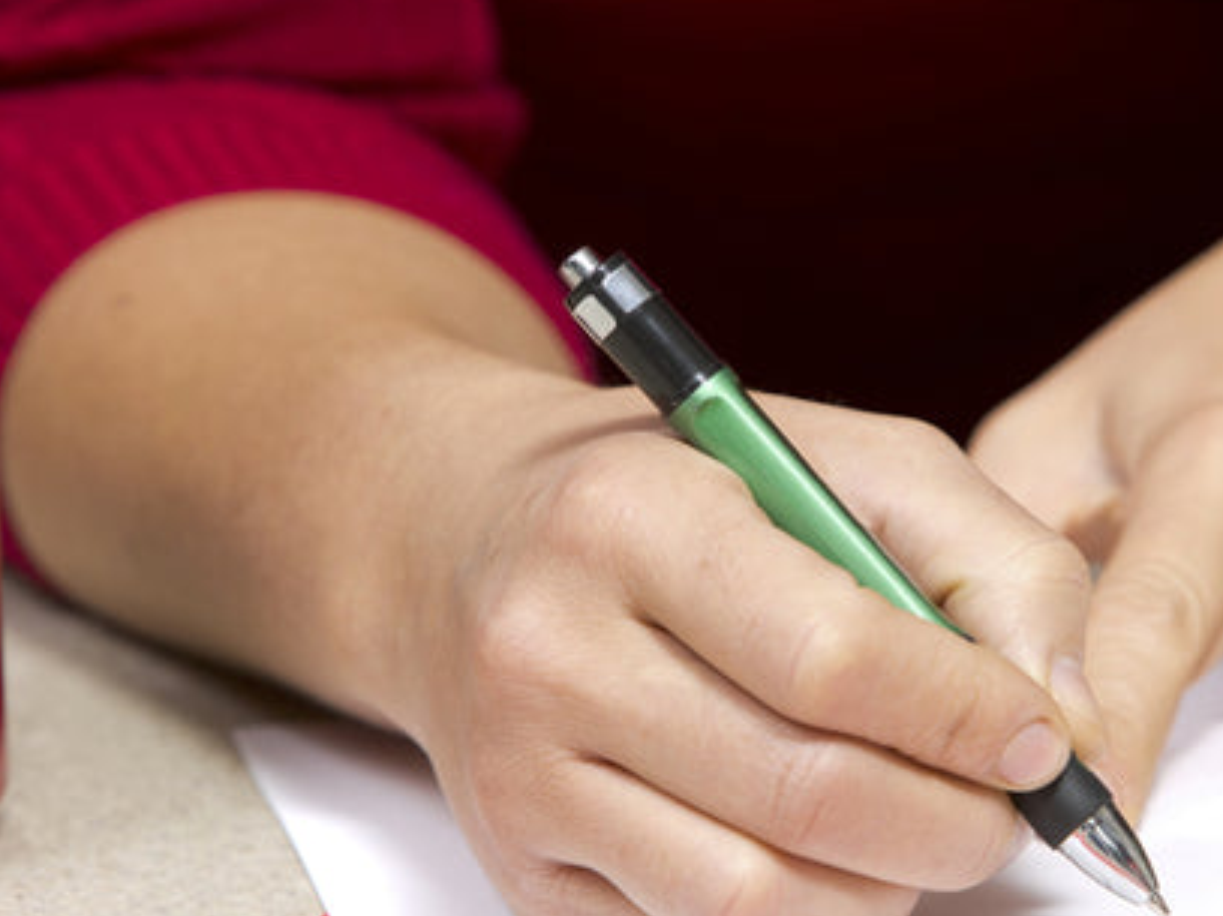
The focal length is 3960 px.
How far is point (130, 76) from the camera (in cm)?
75.8
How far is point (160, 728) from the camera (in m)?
0.694
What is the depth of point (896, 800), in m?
0.547
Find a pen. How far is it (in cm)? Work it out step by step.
Position in the image: (815, 524)
Endpoints: (575, 253), (1164, 914)
Apparent size = sqrt((1164 - 575)^2 + (914 - 253)^2) = 885 px
Real size: about 12.5 cm
Depth = focal length * real size / apparent size = 3960 * 12.5 / 885 = 55.9 cm
